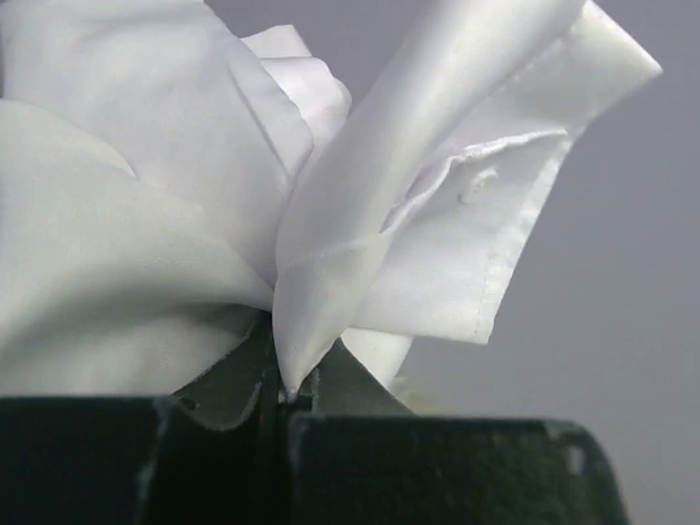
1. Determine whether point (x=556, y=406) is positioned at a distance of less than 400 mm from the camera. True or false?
false
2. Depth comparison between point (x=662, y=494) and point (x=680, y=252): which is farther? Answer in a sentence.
Point (x=662, y=494) is the more distant one.
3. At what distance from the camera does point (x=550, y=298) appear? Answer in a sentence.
I'd say 446 mm.
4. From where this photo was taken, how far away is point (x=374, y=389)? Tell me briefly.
86 mm.
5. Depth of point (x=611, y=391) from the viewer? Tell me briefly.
Depth: 506 mm.
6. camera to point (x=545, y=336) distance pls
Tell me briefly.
Depth: 488 mm.
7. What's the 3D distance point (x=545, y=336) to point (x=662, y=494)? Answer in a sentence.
My estimate is 295 mm.
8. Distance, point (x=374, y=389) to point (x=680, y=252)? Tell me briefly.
roughly 350 mm
